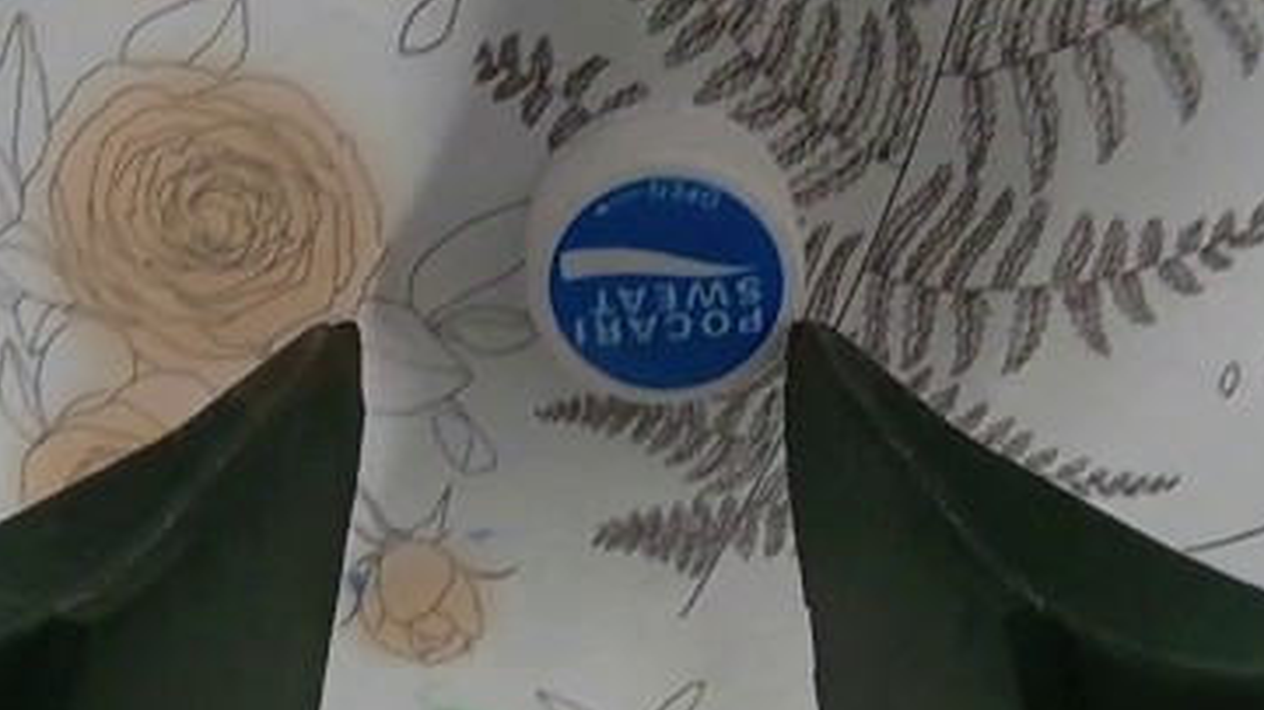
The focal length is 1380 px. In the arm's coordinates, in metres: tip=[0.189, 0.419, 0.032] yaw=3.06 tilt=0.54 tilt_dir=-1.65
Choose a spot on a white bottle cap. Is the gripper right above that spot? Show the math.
White bottle cap: pixel (663, 225)
Spot straight below the gripper: (569, 356)
Error right in the picture ≈ 0.010 m
Error up in the picture ≈ 0.016 m
Picture right, in the arm's axes = (cos(yaw), sin(yaw)) = (cos(3.06), sin(3.06)) = (-0.997, 0.082)
Picture up, in the arm's axes = (-sin(yaw), cos(yaw)) = (-0.082, -0.997)
Move = error right × picture right + error up × picture up = 0.010 × (-0.997, 0.082) + 0.016 × (-0.082, -0.997) = (-0.011, -0.015) m
New position = tip + move = (0.189, 0.419) + (-0.011, -0.015) = (0.178, 0.404) m
Distance to move = √((-0.011)² + (-0.015)²) = 0.019 m
Lined up (within 0.02 m)? 0.019 < 0.02, so yes
